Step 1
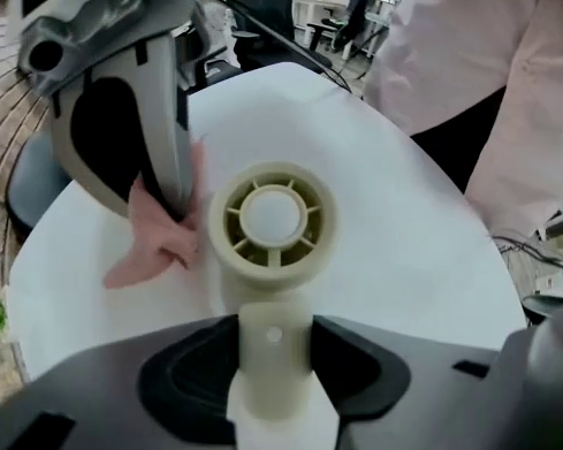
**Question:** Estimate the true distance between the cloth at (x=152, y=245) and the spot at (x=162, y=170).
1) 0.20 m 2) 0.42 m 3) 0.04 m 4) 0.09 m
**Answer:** 3

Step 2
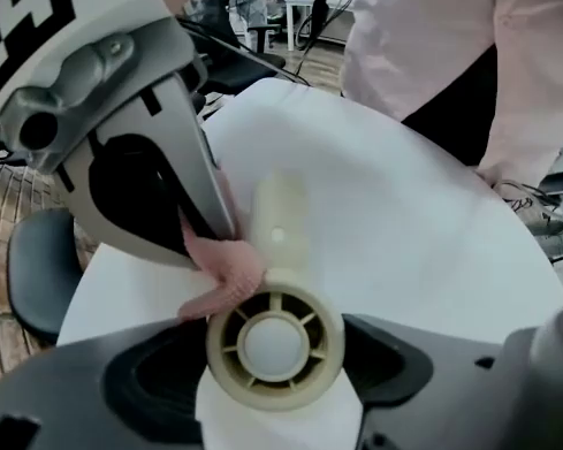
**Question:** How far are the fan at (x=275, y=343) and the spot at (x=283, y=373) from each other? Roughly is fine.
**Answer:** 0.02 m

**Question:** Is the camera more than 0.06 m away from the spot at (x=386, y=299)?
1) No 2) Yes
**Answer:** 2

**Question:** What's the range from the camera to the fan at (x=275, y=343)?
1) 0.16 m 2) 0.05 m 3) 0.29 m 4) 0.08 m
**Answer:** 4

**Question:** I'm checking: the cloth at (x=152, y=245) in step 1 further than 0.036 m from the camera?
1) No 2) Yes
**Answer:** 2

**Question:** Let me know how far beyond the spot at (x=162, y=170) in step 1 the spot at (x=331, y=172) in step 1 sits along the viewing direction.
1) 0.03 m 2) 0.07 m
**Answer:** 2

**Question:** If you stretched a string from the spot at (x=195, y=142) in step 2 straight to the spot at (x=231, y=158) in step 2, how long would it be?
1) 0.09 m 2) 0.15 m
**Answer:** 1

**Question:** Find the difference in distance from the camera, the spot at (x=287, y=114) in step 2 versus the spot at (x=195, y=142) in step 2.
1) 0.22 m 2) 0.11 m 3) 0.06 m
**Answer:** 2

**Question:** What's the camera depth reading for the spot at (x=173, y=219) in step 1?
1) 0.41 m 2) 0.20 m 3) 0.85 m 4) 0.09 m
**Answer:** 4

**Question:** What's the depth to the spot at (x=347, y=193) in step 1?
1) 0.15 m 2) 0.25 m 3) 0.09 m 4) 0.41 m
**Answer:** 1

